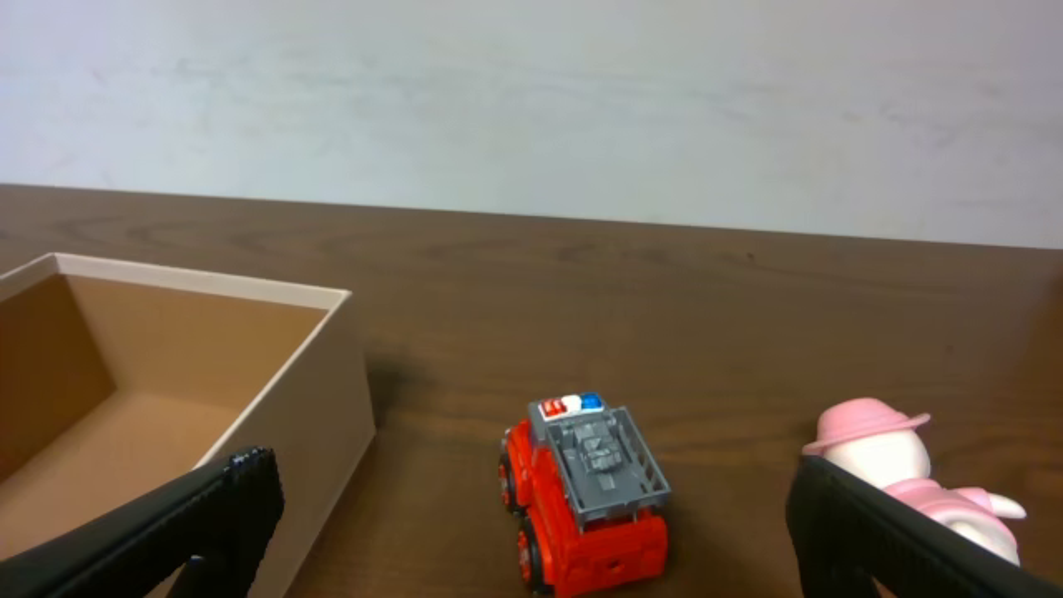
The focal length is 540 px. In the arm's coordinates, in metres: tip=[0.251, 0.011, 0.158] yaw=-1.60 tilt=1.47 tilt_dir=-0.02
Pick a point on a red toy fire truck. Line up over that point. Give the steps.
Red toy fire truck: at (585, 489)
Going straight down, the gripper lands: below the image
Offset right in the image ≈ 0.021 m
Offset up in the image ≈ 0.088 m
Image right, in the arm's axes = (cos(yaw), sin(yaw)) = (cos(-1.60), sin(-1.60)) = (-0.029, -1.000)
Image up, in the arm's axes = (-sin(yaw), cos(yaw)) = (1.000, -0.029)
Move = offset right × image right + offset up × image up = 0.021 × (-0.029, -1.000) + 0.088 × (1.000, -0.029) = (0.087, -0.024) m
Goal = tip + move = (0.251, 0.011) + (0.087, -0.024) = (0.338, -0.013) m
Length of the move = √(0.087² + (-0.024)²) = 0.090 m
Already lined up (within 0.02 m)? 0.090 ≥ 0.02, so no
